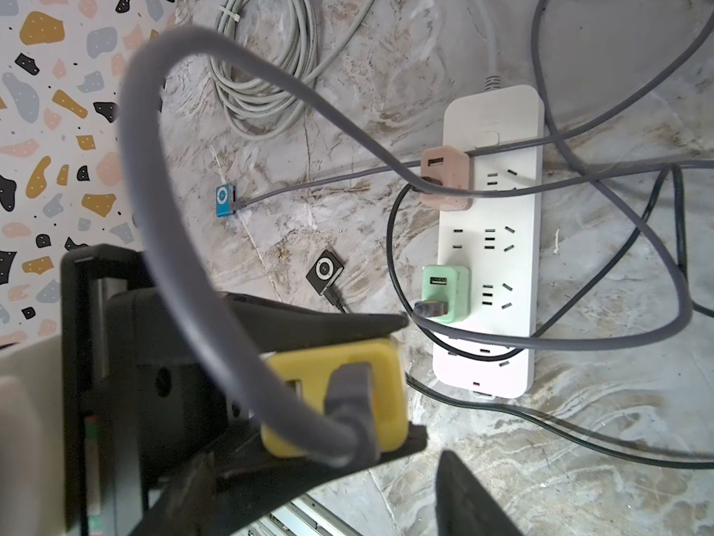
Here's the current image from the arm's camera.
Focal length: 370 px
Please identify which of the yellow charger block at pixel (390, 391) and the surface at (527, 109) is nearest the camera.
The yellow charger block at pixel (390, 391) is nearer the lens.
